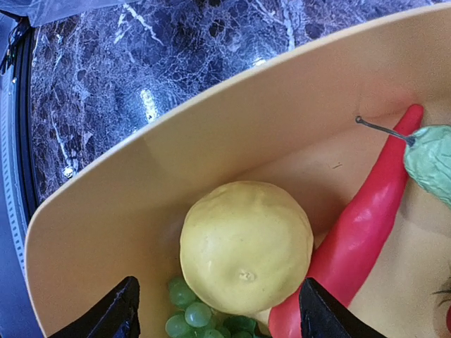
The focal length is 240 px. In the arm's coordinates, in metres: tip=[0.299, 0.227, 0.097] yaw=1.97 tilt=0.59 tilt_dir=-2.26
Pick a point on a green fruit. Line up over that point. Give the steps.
Green fruit: at (198, 313)
Where the gripper would land: (224, 285)
Gap right in the image ≈ -0.029 m
Gap up in the image ≈ -0.040 m
Image right, in the arm's axes = (cos(yaw), sin(yaw)) = (cos(1.97), sin(1.97)) = (-0.389, 0.921)
Image up, in the arm's axes = (-sin(yaw), cos(yaw)) = (-0.921, -0.389)
Move = gap right * image right + gap up * image up = -0.029 * (-0.389, 0.921) + (-0.040) * (-0.921, -0.389) = (0.048, -0.011) m
Target = tip + move = (0.299, 0.227) + (0.048, -0.011) = (0.347, 0.216) m
Distance to move = sqrt(0.048^2 + (-0.011)^2) = 0.049 m
Lined up already (within 0.02 m)? 0.049 >= 0.02, so no
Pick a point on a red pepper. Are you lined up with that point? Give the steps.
Red pepper: at (343, 260)
Where the gripper would land: (224, 285)
Gap right in the image ≈ 0.059 m
Gap up in the image ≈ 0.003 m
Image right, in the arm's axes = (cos(yaw), sin(yaw)) = (cos(1.97), sin(1.97)) = (-0.389, 0.921)
Image up, in the arm's axes = (-sin(yaw), cos(yaw)) = (-0.921, -0.389)
Move = gap right * image right + gap up * image up = 0.059 * (-0.389, 0.921) + 0.003 * (-0.921, -0.389) = (-0.026, 0.053) m
Target = tip + move = (0.299, 0.227) + (-0.026, 0.053) = (0.273, 0.280) m
Distance to move = sqrt((-0.026)^2 + 0.053^2) = 0.059 m
Lined up (within 0.02 m)? 0.059 >= 0.02, so no
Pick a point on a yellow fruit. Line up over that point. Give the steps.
Yellow fruit: at (246, 239)
Where the gripper would land: (224, 285)
Gap right in the image ≈ 0.009 m
Gap up in the image ≈ 0.022 m
Image right, in the arm's axes = (cos(yaw), sin(yaw)) = (cos(1.97), sin(1.97)) = (-0.389, 0.921)
Image up, in the arm's axes = (-sin(yaw), cos(yaw)) = (-0.921, -0.389)
Move = gap right * image right + gap up * image up = 0.009 * (-0.389, 0.921) + 0.022 * (-0.921, -0.389) = (-0.024, 0.000) m
Target = tip + move = (0.299, 0.227) + (-0.024, 0.000) = (0.275, 0.227) m
Distance to move = sqrt((-0.024)^2 + 0.000^2) = 0.024 m
Lined up already (within 0.02 m)? 0.024 >= 0.02, so no
